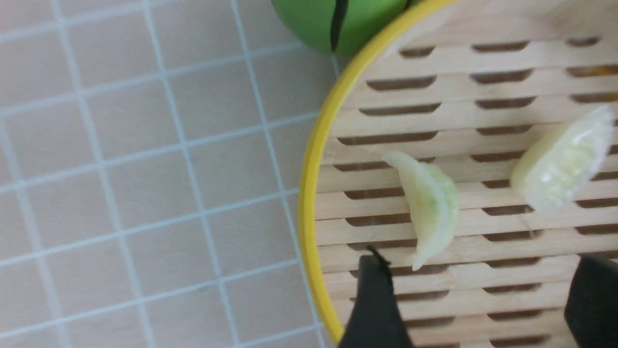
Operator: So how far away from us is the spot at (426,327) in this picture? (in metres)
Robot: 0.231 metres or so.
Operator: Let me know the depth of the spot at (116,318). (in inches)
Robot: 9.9 inches from the camera.
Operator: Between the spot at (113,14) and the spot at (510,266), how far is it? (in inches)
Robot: They're about 10.2 inches apart.
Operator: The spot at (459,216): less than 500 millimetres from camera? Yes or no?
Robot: Yes
